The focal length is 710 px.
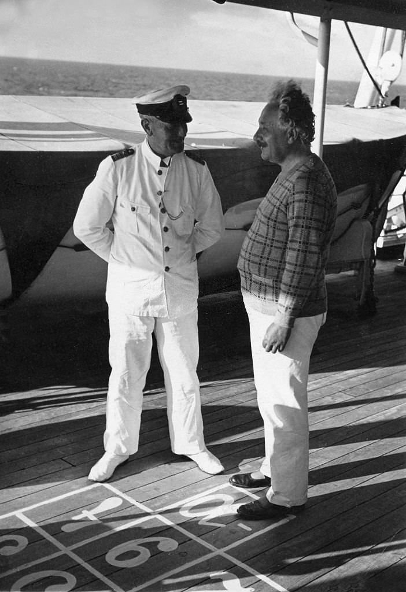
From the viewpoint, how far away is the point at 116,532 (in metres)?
2.59

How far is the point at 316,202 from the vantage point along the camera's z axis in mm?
2393

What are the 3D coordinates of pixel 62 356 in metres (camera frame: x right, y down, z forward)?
(-0.90, 0.39, 4.59)

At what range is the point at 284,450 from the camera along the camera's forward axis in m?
2.62

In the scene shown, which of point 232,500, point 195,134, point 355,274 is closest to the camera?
point 232,500

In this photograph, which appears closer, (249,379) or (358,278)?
(249,379)

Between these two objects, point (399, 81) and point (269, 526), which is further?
point (399, 81)

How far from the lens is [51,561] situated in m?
2.40

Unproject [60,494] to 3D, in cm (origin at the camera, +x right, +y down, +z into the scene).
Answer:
(-57, 80, 288)

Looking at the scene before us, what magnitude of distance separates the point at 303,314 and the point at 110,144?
8.87ft

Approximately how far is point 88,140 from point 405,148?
333cm

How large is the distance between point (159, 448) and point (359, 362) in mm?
1867

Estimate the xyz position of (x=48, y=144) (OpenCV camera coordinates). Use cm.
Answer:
(-98, -96, 454)

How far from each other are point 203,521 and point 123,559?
1.28 feet

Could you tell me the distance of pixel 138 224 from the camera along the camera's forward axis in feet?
9.45

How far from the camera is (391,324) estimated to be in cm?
567

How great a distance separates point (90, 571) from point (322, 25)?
3192 mm

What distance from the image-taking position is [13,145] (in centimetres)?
437

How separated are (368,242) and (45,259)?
2764 mm

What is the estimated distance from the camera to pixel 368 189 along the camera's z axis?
6387mm

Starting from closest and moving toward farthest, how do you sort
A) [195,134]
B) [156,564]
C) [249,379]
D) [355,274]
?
[156,564], [249,379], [195,134], [355,274]

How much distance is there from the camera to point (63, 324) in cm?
483

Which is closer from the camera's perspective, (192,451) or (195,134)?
(192,451)
